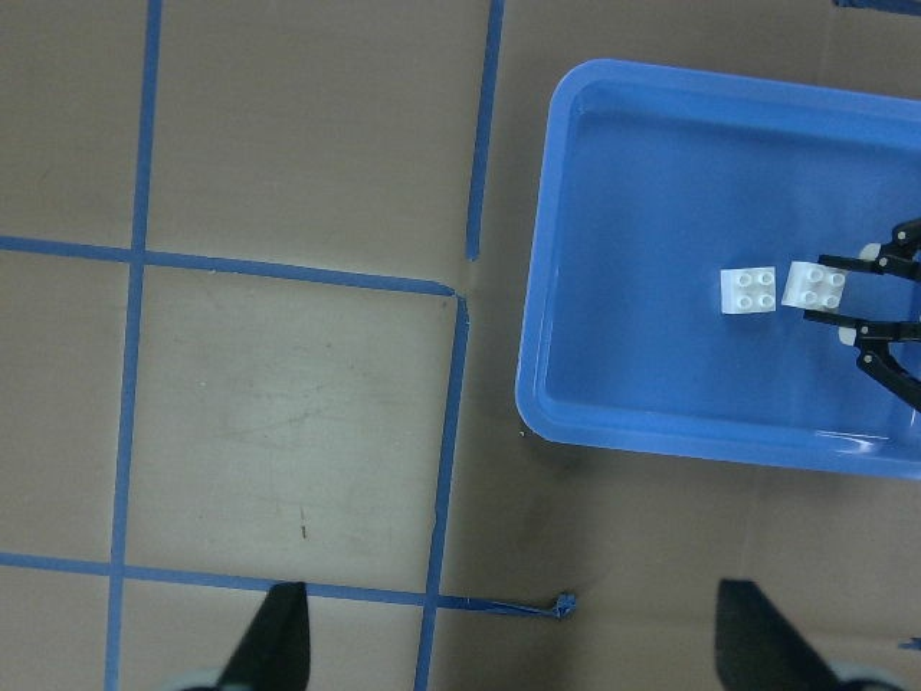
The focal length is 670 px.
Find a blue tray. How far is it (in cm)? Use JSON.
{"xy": [682, 176], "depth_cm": 49.1}
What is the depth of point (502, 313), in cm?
50.1
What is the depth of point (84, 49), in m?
0.478
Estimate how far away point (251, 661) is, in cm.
11.2
